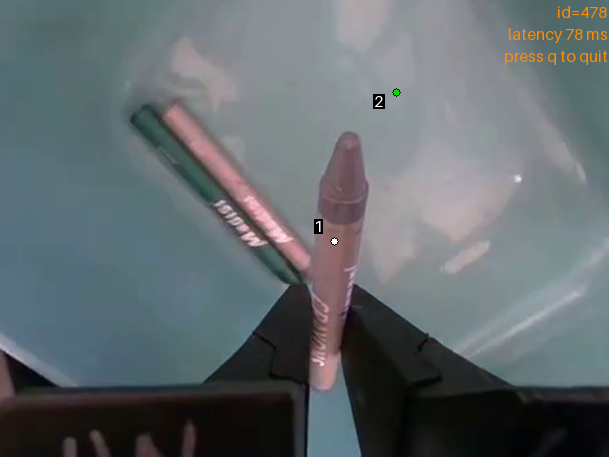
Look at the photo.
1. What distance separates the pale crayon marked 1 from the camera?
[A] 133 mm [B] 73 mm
[B] 73 mm
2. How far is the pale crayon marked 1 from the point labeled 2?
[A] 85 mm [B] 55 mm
[A] 85 mm
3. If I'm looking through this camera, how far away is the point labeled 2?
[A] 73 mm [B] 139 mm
[B] 139 mm
